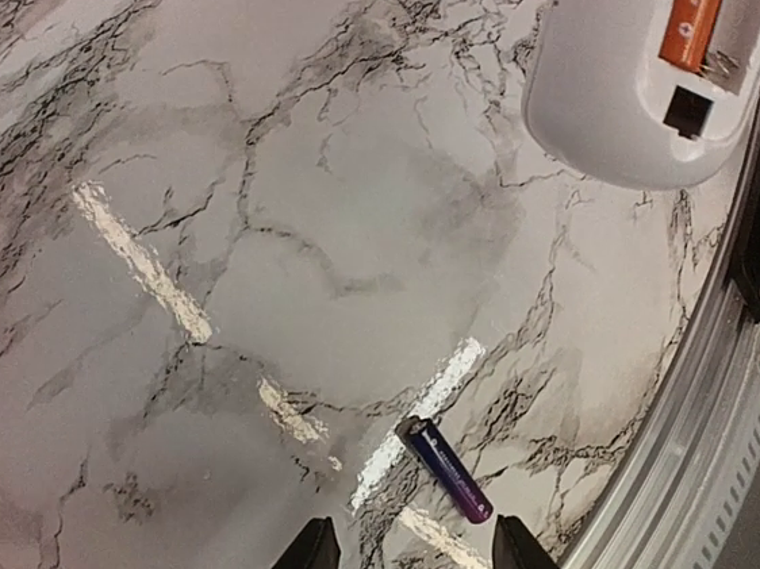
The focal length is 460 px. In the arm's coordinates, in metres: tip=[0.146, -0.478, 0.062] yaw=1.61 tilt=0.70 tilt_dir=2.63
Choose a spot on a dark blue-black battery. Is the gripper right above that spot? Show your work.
Dark blue-black battery: pixel (421, 435)
Going straight down, the gripper lands at: (352, 490)
Error right in the picture ≈ 0.021 m
Error up in the picture ≈ 0.018 m
Picture right, in the arm's axes = (cos(yaw), sin(yaw)) = (cos(1.61), sin(1.61)) = (-0.039, 0.999)
Picture up, in the arm's axes = (-sin(yaw), cos(yaw)) = (-0.999, -0.039)
Move = error right · picture right + error up · picture up = 0.021 · (-0.039, 0.999) + 0.018 · (-0.999, -0.039) = (-0.019, 0.020) m
New position = tip + move = (0.146, -0.478) + (-0.019, 0.020) = (0.127, -0.458) m
Length of the move = √((-0.019)² + 0.020²) = 0.028 m
Lined up (within 0.02 m)? 0.028 ≥ 0.02, so no
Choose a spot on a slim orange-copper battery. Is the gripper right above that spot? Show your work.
Slim orange-copper battery: pixel (694, 8)
Going straight down, the gripper lands at: (352, 490)
Error right in the picture ≈ 0.018 m
Error up in the picture ≈ 0.089 m
Picture right, in the arm's axes = (cos(yaw), sin(yaw)) = (cos(1.61), sin(1.61)) = (-0.039, 0.999)
Picture up, in the arm's axes = (-sin(yaw), cos(yaw)) = (-0.999, -0.039)
Move = error right · picture right + error up · picture up = 0.018 · (-0.039, 0.999) + 0.089 · (-0.999, -0.039) = (-0.090, 0.015) m
New position = tip + move = (0.146, -0.478) + (-0.090, 0.015) = (0.056, -0.463) m
Length of the move = √((-0.090)² + 0.015²) = 0.091 m
Lined up (within 0.02 m)? 0.091 ≥ 0.02, so no
